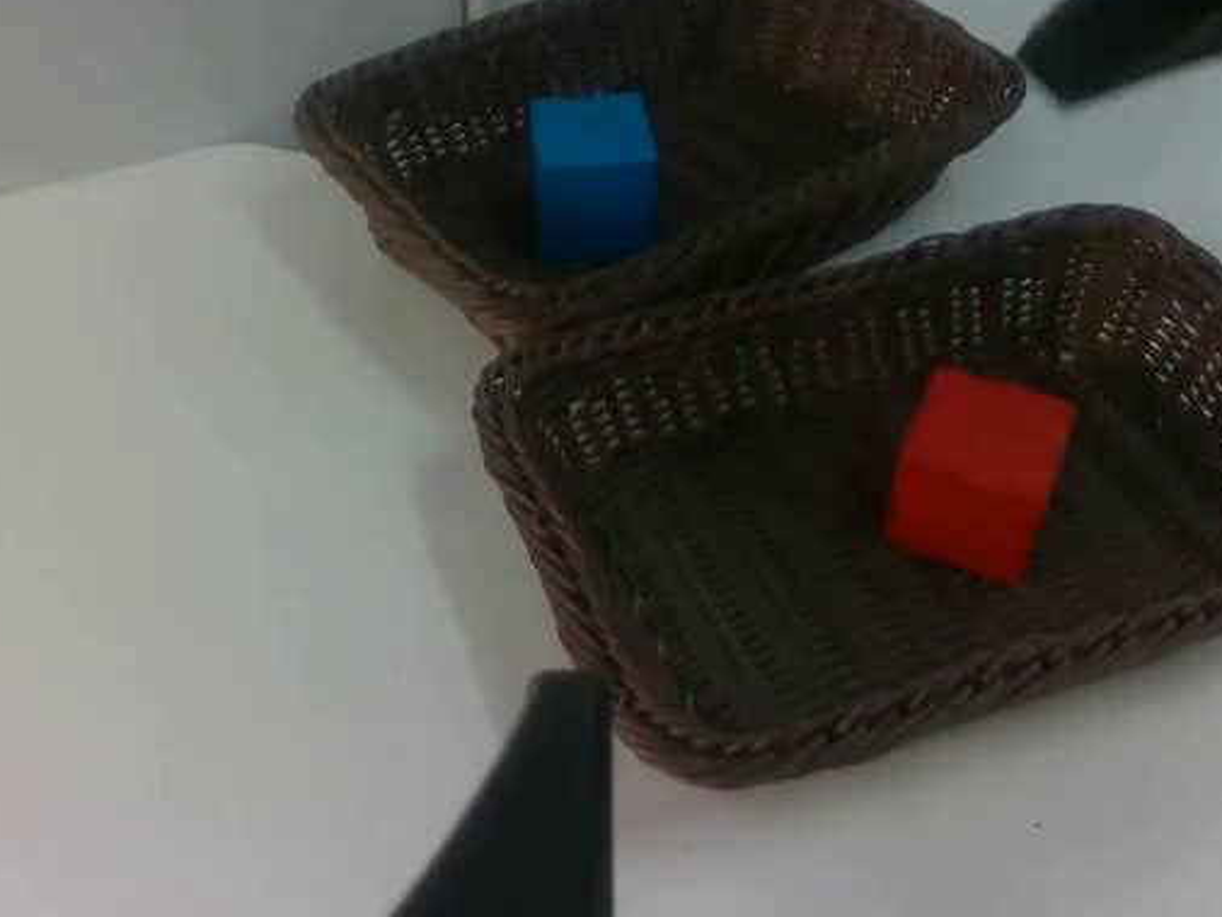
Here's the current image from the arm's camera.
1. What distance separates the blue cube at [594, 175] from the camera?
~61.7cm.
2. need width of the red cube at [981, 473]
~4.9cm.
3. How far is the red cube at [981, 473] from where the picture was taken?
~50.0cm.
